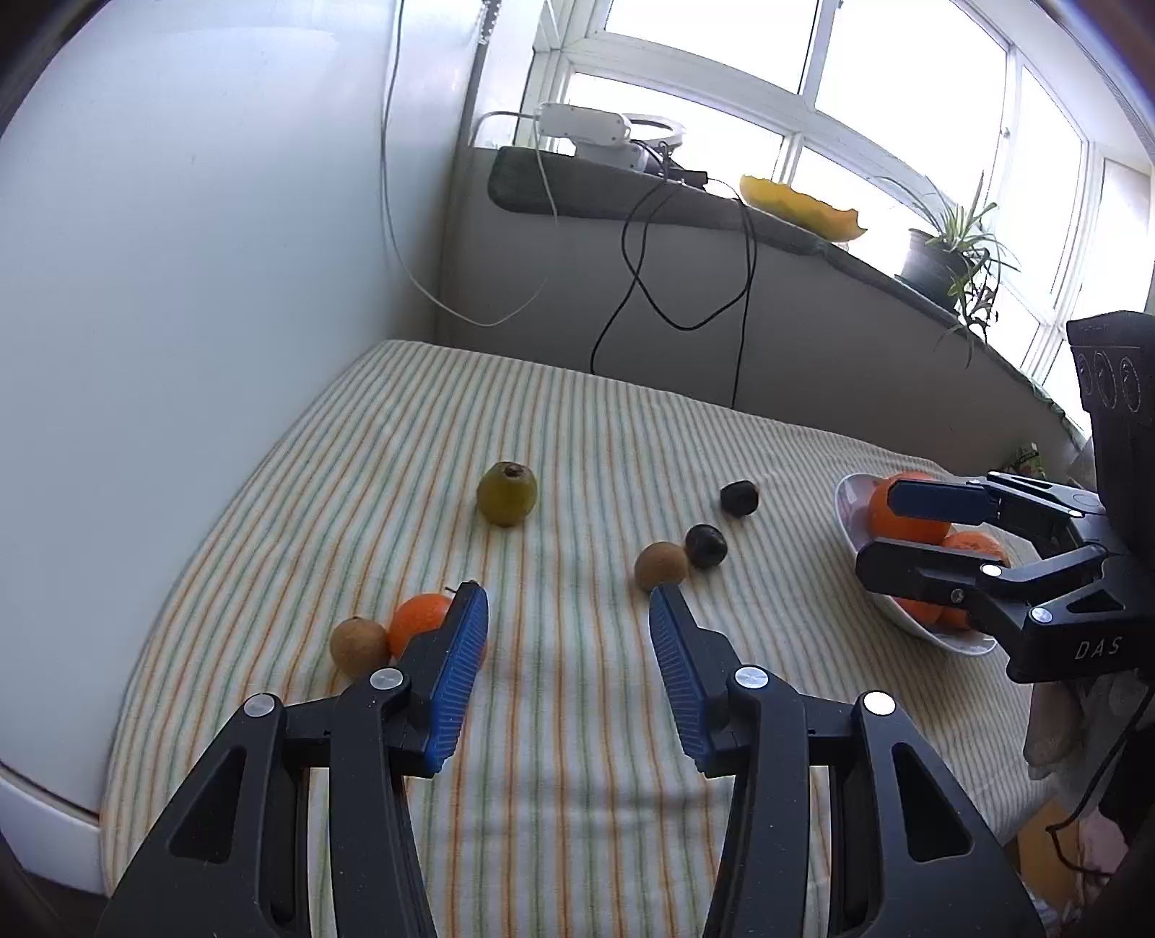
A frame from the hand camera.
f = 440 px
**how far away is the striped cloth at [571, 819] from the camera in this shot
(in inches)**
Seen from the camera, the striped cloth at [571, 819] lies at a depth of 4.9 inches.

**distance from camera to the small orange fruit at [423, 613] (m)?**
The small orange fruit at [423, 613] appears at a camera distance of 0.148 metres.

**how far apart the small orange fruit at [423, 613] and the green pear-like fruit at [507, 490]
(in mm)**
The green pear-like fruit at [507, 490] lies at a distance from the small orange fruit at [423, 613] of about 90 millimetres.

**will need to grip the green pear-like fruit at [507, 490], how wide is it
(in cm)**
The green pear-like fruit at [507, 490] has a width of 3.4 centimetres.

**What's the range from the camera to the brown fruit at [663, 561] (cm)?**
The camera is separated from the brown fruit at [663, 561] by 21.3 centimetres.

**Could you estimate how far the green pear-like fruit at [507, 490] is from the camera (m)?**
The estimated depth of the green pear-like fruit at [507, 490] from the camera is 0.224 metres.

